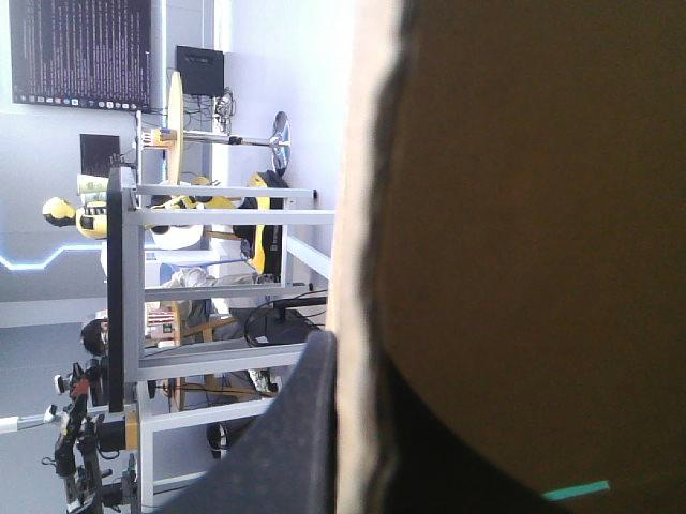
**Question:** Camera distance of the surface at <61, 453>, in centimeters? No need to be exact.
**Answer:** It's 232 cm away.

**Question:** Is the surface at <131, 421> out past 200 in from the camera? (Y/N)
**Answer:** N.

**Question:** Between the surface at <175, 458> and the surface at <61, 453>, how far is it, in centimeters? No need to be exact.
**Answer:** Estimated: 83 cm.

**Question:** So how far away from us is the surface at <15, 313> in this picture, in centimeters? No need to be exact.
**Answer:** That's 485 cm.

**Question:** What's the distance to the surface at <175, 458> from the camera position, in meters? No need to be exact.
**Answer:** Roughly 3.03 m from the viewpoint.

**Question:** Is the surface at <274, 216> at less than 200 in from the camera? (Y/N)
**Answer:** Y.

